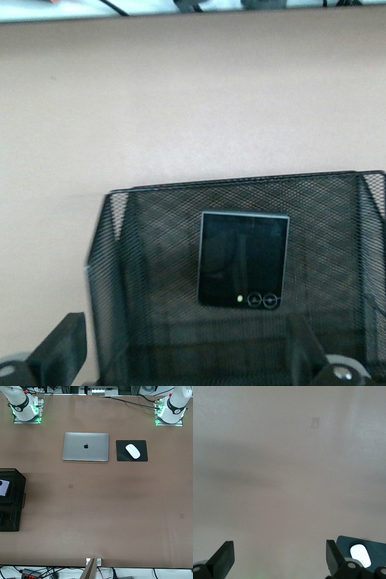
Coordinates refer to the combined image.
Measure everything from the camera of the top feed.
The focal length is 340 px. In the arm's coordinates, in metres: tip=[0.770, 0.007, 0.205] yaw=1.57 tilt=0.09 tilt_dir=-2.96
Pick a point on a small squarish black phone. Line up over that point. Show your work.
Small squarish black phone: pixel (243, 261)
Spot straight below the gripper: (199, 263)
Offset right in the image ≈ 0.037 m
Offset up in the image ≈ 0.003 m
Image right, in the arm's axes = (cos(yaw), sin(yaw)) = (cos(1.57), sin(1.57)) = (0.001, 1.000)
Image up, in the arm's axes = (-sin(yaw), cos(yaw)) = (-1.000, 0.001)
Move = offset right * image right + offset up * image up = 0.037 * (0.001, 1.000) + 0.003 * (-1.000, 0.001) = (-0.003, 0.037) m
Target = tip + move = (0.770, 0.007) + (-0.003, 0.037) = (0.767, 0.044) m
Distance to move = sqrt((-0.003)^2 + 0.037^2) = 0.037 m
Lined up before moving (within 0.02 m)? 0.037 >= 0.02, so no
